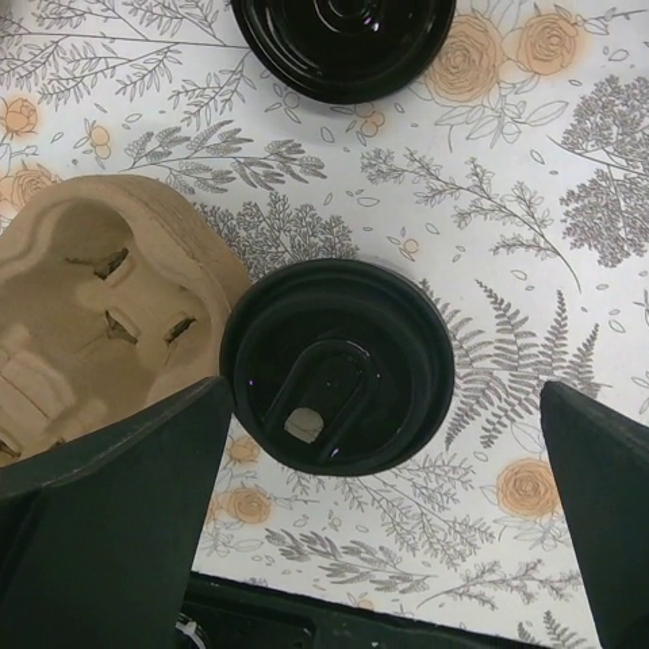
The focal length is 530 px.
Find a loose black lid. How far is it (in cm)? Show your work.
Location: (342, 41)
Opposite edges: (253, 52), (438, 52)
Apparent size = 438 − 253 = 185 px
True size ≈ 7.7 cm
Depth = focal length × true size / apparent size = 530 × 7.7 / 185 = 22.1 cm
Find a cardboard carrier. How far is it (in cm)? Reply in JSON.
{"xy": [75, 325], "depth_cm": 25.8}
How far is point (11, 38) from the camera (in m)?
0.269
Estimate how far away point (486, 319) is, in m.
0.288
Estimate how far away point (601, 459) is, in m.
0.108
